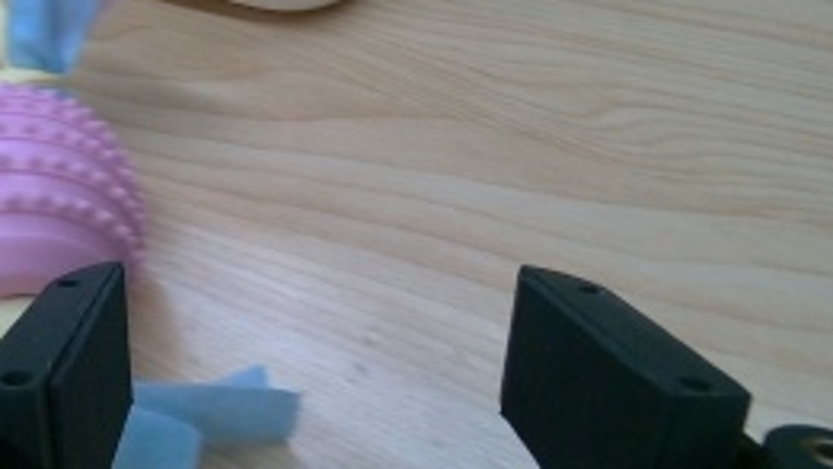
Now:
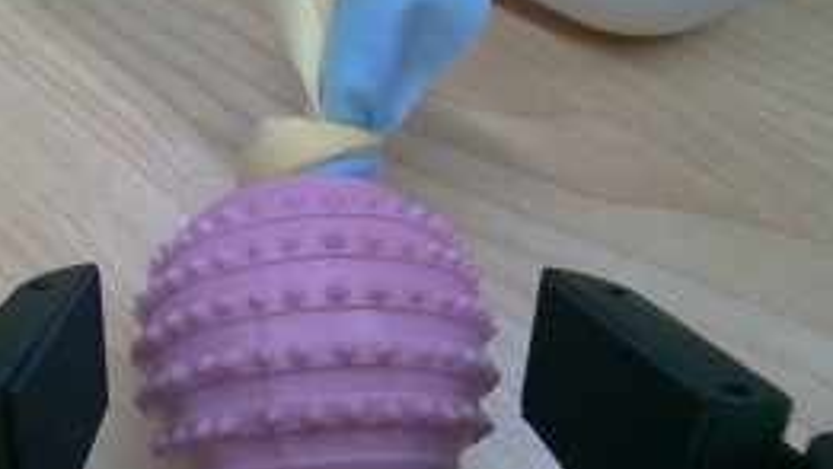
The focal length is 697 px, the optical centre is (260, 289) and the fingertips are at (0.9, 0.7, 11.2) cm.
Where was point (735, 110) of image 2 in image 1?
[390, 46]
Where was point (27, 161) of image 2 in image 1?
out of view
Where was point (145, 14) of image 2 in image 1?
out of view
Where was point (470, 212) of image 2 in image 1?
[188, 148]
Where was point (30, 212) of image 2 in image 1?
out of view
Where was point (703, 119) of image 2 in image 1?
[365, 56]
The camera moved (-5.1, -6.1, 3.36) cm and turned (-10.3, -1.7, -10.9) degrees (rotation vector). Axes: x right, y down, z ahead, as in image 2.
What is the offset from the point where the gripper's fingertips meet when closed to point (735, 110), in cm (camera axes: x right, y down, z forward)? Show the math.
In image 1: (390, 46)
Lens distortion: small
Without the rotation = (390, 46) rotated by (10.3, 1.7, 10.9) degrees = (483, -72)
Disparity in x = 483 - 735 = -252 px
Pixels from centre = 483 - 260 = 223 px
Depth = (focal length * move right - pixels from centre * move ahead) / disparity = (697 * (-5.1) - 223 * 3.36) / (-252) = (-3554.7 - 749.28) / (-252) = -4303.98 / (-252) = 17.1 cm
Right of the camera ~ 11.8 cm
Down from the camera ~ -4.5 cm
Offset = (right, down, depth) - fingertips = (11.8, -4.5, 17.1) - (0.9, 0.7, 11.2) = (10.9, -5.2, 5.9) cm
Between the fingers? no
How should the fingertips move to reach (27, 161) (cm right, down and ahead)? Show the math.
In image 1: out of view, so can't triangulate
Depth ~ 16.5 cm
Right of the camera = (x - centre x) * depth / focal length = (27 - 260) * 16.5 / 697 = -5.5 cm
Down from the camera = (y - centre y) * depth / focal length = (161 - 289) * 16.5 / 697 = -3.0 cm
Offset = (right, down, depth) - fingertips = (-5.5, -3.0, 16.5) - (0.9, 0.7, 11.2) = (-6.4, -3.7, 5.3) cm
Between the fingers? no
